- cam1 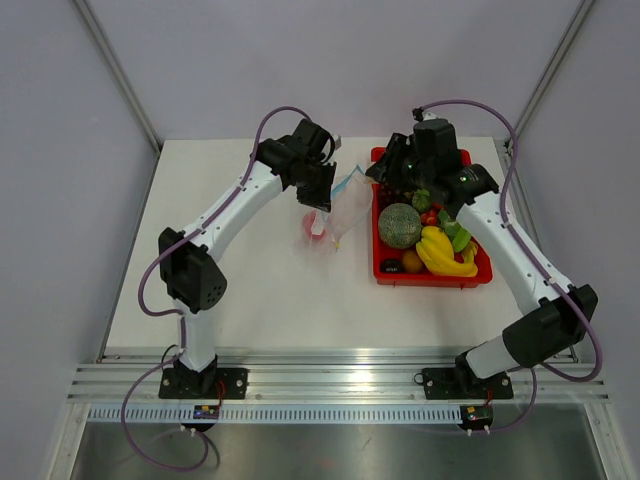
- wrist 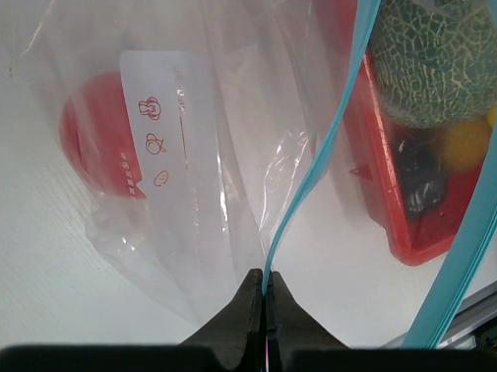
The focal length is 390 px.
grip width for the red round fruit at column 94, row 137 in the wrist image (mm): 51
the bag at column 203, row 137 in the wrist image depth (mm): 305
